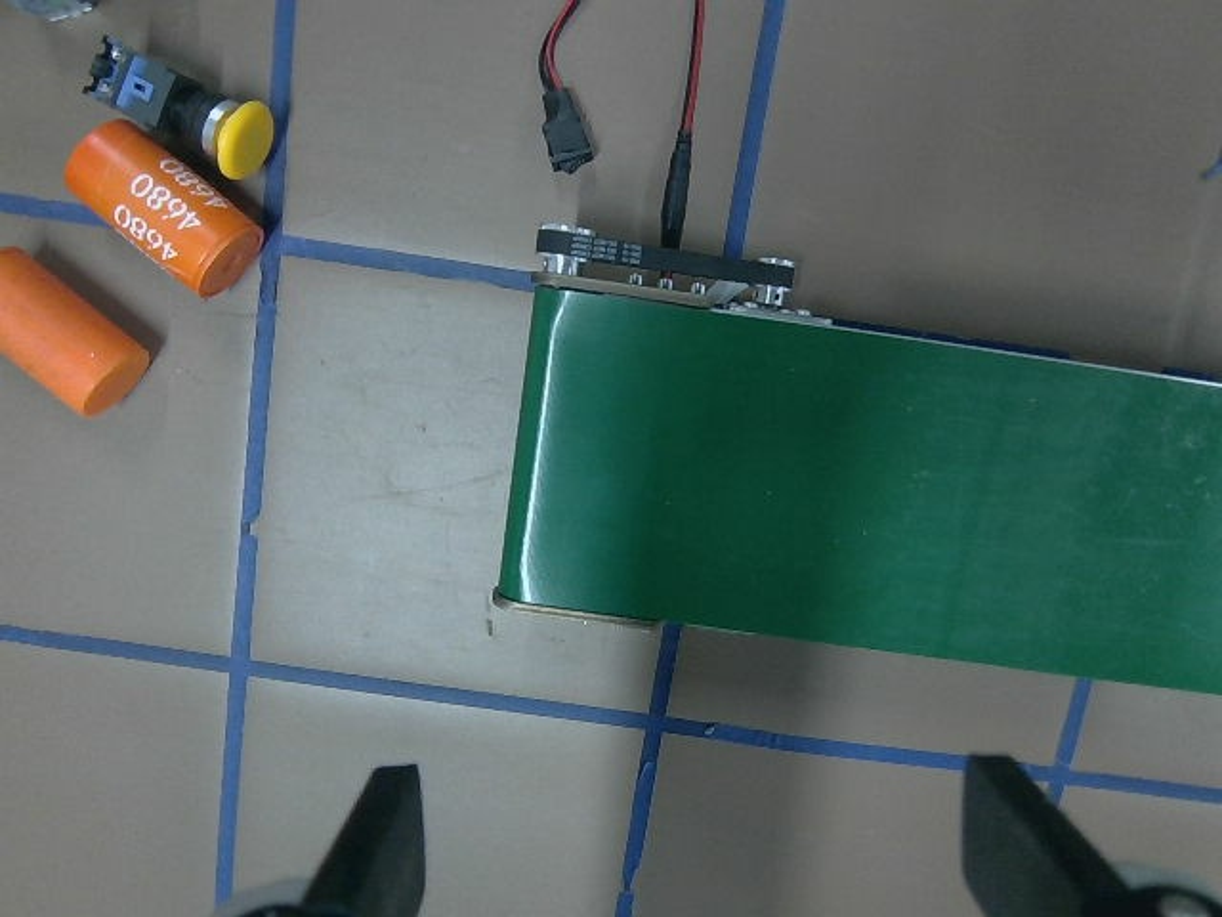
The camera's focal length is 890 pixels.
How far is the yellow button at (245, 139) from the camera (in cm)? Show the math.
Physical size ≈ 3.4 cm
Endpoints: (245, 104), (245, 176)
Size in pixels = 176 − 104 = 72 px
Distance = focal length × physical size ÷ size in pixels = 890 × 3.4 ÷ 72 = 42.0 cm
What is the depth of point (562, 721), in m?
0.513
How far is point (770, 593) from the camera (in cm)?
42.2
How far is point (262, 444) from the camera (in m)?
0.482
